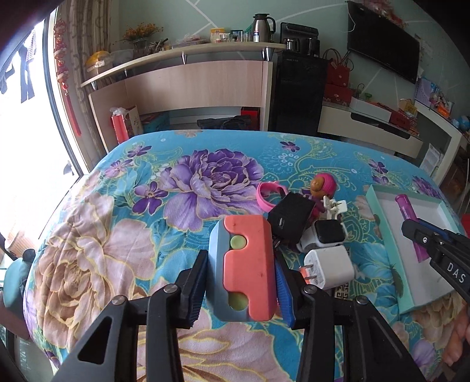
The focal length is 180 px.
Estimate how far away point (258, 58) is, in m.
1.13
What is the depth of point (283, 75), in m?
0.93
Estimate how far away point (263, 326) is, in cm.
15.1
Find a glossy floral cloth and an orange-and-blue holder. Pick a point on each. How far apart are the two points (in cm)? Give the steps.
Glossy floral cloth: pixel (136, 223), depth ≈ 23.9 cm
Orange-and-blue holder: pixel (245, 271), depth ≈ 9.6 cm
Gap across the image ≈ 15.8 cm
Depth gap = 23.9 - 9.6 = 14.3 cm
Straight-line distance = sqrt(gap across the image^2 + depth gap^2) = sqrt(15.8^2 + 14.3^2) = 21.3 cm
